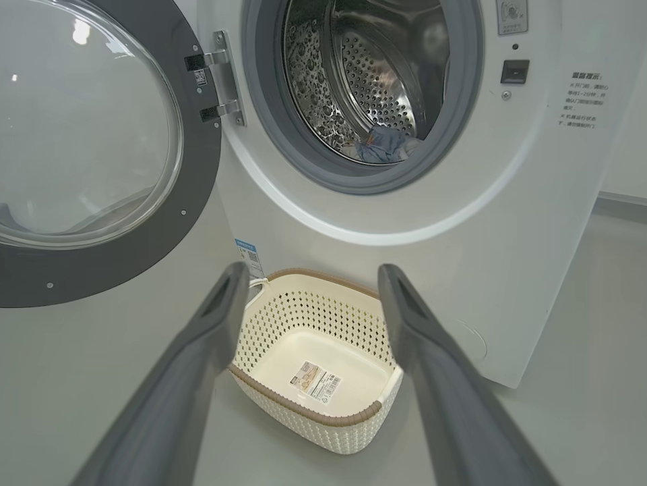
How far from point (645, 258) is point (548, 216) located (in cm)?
68.8

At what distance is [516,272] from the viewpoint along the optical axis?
43.0 centimetres

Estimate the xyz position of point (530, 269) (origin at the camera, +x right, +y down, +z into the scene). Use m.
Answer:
(0.254, 0.033, 0.418)

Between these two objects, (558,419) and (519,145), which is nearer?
(519,145)

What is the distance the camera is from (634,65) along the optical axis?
0.939ft

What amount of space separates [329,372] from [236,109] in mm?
488

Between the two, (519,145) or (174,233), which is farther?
(174,233)

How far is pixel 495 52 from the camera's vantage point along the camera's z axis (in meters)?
0.347

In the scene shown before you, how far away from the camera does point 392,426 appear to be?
520mm

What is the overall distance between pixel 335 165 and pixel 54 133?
377 mm

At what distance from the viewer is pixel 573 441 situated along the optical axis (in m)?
0.481

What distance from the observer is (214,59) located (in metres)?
0.507

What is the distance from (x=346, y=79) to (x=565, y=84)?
1.900 ft

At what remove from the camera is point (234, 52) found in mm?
514

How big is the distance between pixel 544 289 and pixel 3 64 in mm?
642

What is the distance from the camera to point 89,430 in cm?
53.8

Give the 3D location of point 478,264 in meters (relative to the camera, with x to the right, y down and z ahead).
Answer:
(0.204, 0.029, 0.450)

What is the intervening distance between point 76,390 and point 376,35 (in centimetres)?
98.2

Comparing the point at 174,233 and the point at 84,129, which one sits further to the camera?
the point at 174,233

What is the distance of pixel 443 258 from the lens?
1.549 ft

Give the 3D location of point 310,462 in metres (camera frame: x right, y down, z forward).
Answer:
(-0.020, 0.336, 0.482)
